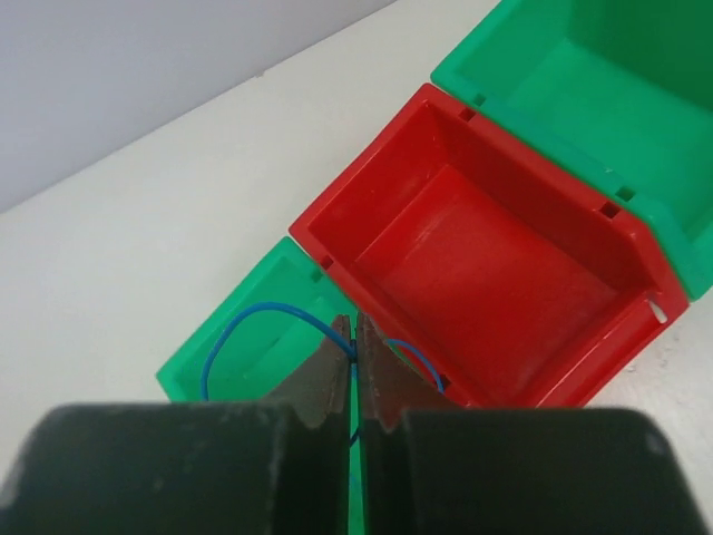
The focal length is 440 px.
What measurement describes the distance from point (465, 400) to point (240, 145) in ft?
0.976

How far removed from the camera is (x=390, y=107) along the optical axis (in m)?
0.343

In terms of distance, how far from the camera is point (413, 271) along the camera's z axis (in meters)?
0.302

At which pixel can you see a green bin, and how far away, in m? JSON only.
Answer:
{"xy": [267, 357], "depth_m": 0.324}

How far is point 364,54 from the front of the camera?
1.196 ft

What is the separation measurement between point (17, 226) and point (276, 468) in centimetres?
57.3

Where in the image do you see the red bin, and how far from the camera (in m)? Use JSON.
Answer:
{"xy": [490, 268], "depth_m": 0.285}

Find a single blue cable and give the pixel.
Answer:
(240,318)

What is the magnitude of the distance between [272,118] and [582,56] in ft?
0.806

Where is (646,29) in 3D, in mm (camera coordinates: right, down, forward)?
(168, -142, 250)

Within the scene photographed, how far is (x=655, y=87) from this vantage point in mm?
277

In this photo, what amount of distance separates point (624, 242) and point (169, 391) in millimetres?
257

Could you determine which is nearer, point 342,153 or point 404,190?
point 404,190

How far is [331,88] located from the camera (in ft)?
1.205

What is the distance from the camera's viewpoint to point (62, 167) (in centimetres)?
44.6

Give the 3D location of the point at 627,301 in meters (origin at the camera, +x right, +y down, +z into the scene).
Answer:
(0.140, 0.014, 0.223)

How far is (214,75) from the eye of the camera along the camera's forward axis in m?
0.390

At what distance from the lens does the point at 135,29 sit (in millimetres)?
332

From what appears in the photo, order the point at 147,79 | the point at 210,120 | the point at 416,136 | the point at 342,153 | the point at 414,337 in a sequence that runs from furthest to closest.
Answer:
the point at 210,120 → the point at 147,79 → the point at 342,153 → the point at 416,136 → the point at 414,337

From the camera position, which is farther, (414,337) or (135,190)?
(135,190)
